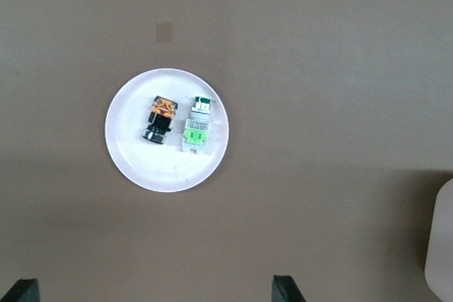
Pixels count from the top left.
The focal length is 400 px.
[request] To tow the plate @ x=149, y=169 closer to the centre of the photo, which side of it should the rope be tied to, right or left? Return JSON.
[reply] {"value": "right"}
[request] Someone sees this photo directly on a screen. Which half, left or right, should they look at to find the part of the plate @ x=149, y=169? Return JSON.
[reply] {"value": "left"}
